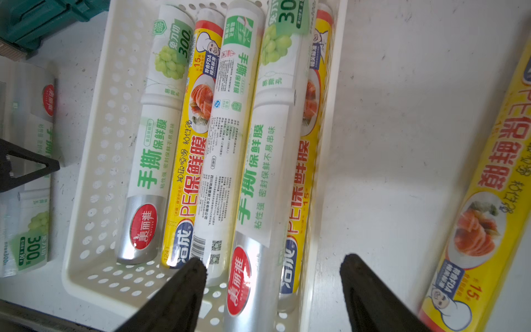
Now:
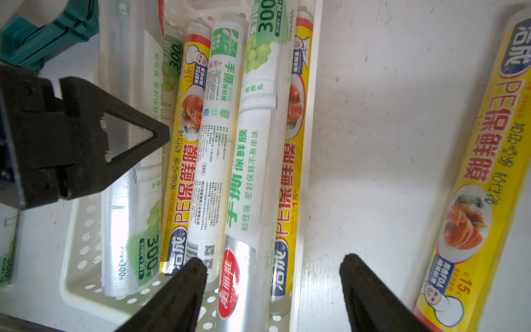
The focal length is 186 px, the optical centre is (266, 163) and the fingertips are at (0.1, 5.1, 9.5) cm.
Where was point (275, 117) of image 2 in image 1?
[292, 114]
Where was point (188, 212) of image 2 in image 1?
[195, 206]
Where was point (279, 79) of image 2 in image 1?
[298, 74]
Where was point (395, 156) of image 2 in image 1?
[408, 159]
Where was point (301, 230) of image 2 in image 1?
[312, 229]
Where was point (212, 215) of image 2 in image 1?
[220, 210]
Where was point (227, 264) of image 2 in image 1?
[238, 261]
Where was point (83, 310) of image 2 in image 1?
[86, 300]
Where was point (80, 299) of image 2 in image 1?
[82, 289]
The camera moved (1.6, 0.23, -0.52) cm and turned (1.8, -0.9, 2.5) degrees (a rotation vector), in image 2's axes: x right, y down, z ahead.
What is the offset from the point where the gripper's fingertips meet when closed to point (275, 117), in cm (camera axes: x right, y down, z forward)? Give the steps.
In image 1: (292, 114)
Lens distortion: small
Without the rotation = (292, 114) rotated by (-1.8, 0.9, -2.5) degrees = (293, 119)
Parallax in x = 293 - 275 = 18 px
Pixels from centre = 293 - 266 = 27 px
Depth = (focal length * move right - pixels from centre * move ahead) / parallax = (186 * 1.6 - 27 * (-0.52)) / 18 = (297.6 - (-14.04)) / 18 = 311.64 / 18 = 17.3 cm
Right of the camera ≈ 0.8 cm
Down from the camera ≈ -3.9 cm
From the fingertips = (right, down, depth) - fingertips = (0.8, -3.9, 17.3) - (0.1, 5.1, 9.5) = (0.7, -9.0, 7.8) cm
Would closing now pinch that exact spot? no
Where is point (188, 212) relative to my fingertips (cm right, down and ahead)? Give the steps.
In image 1: (195, 206)
Lens distortion: small
Without the rotation = (195, 206) rotated by (-1.8, 0.9, -2.5) degrees = (200, 215)
Parallax in x = 200 - 188 = 12 px
Pixels from centre = 200 - 266 = -66 px
Depth = (focal length * move right - pixels from centre * move ahead) / parallax = (186 * 1.6 - (-66) * (-0.52)) / 12 = (297.6 - 34.32) / 12 = 263.28 / 12 = 21.9 cm
Right of the camera ≈ -9.3 cm
Down from the camera ≈ 5.4 cm
From the fingertips = (right, down, depth) - fingertips = (-9.3, 5.4, 21.9) - (0.1, 5.1, 9.5) = (-9.4, 0.3, 12.4) cm
Would closing now pinch that exact spot? no
